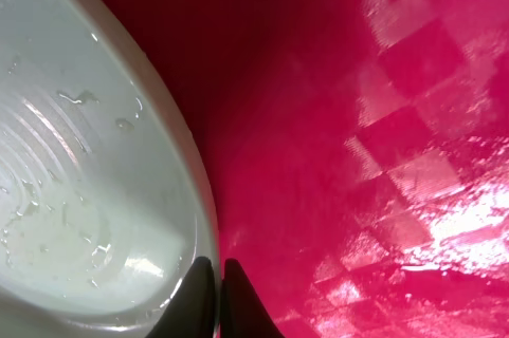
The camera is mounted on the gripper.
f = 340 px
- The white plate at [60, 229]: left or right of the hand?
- left
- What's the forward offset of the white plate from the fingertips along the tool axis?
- 2.7 centimeters
